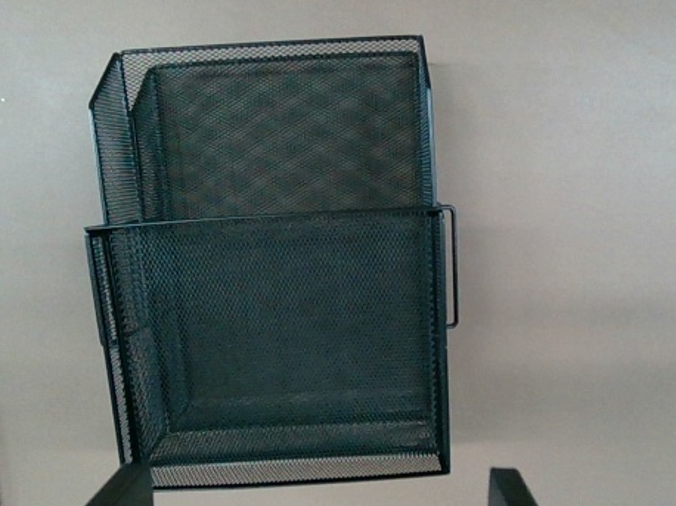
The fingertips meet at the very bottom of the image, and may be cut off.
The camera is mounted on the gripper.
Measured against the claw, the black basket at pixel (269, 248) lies left.
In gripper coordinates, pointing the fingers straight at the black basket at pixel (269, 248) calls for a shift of 7.5 centimetres to the left and 3.9 centimetres up.
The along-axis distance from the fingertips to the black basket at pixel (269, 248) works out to 38.5 centimetres.
